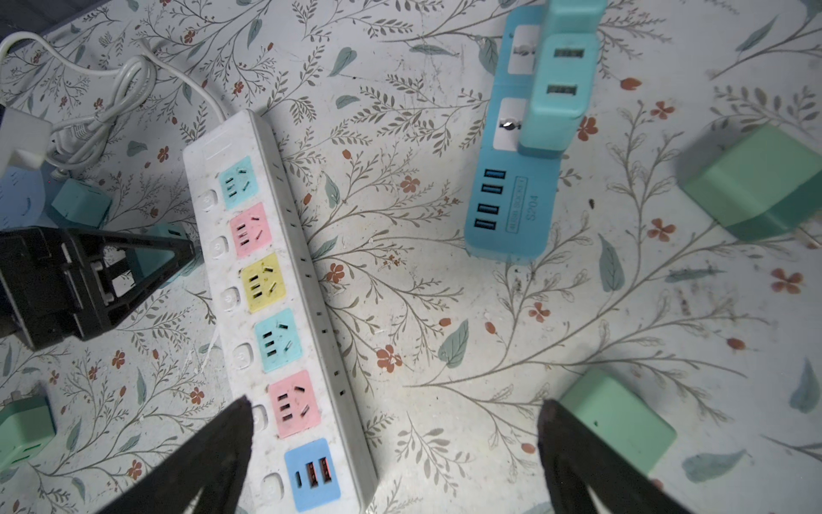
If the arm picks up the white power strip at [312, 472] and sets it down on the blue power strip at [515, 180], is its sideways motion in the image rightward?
yes
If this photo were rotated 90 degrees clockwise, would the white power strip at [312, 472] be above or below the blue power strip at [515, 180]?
above
